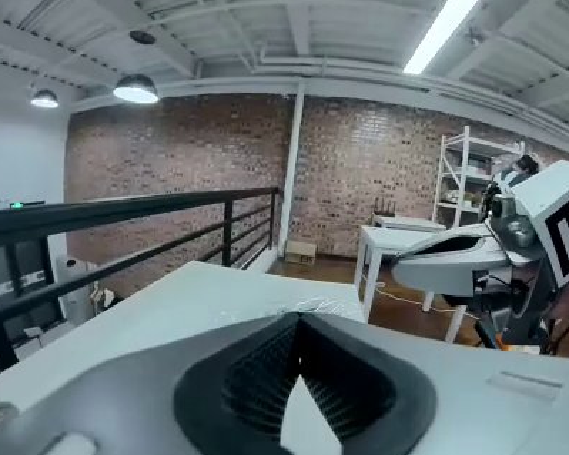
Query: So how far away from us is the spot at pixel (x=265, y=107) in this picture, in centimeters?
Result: Maybe 288.9 centimeters.
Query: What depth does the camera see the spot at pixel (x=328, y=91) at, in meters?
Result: Maybe 2.627 meters.
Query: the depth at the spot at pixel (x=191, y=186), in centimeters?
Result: 332.8 centimeters, roughly.
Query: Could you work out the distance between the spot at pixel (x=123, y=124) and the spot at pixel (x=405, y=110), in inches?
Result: It's about 194.6 inches.
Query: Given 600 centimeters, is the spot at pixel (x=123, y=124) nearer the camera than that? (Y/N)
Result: Y
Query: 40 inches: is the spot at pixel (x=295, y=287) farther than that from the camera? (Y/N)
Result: N
